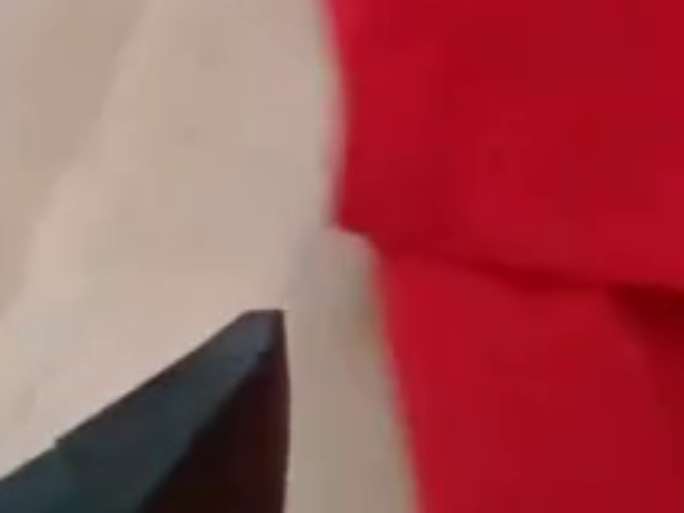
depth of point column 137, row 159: 19.1 centimeters
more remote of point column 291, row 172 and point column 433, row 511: point column 291, row 172
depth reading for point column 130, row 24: 20.8 centimeters
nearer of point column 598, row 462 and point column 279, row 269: point column 598, row 462
